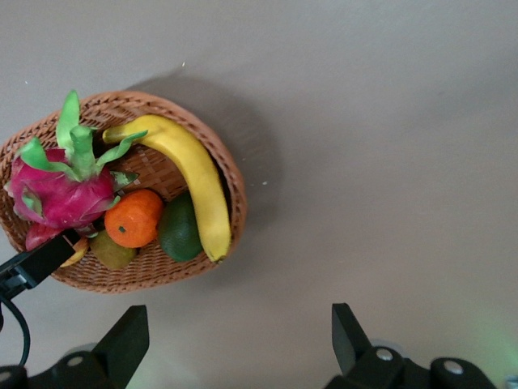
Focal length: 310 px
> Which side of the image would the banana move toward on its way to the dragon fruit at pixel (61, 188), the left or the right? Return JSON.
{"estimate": "left"}
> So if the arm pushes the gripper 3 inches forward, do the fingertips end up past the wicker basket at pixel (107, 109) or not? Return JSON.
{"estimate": false}
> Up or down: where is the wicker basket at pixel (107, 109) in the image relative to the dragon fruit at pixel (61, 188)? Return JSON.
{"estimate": "up"}
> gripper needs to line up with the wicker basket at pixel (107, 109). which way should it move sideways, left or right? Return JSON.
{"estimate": "left"}
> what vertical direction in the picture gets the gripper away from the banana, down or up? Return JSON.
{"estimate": "down"}
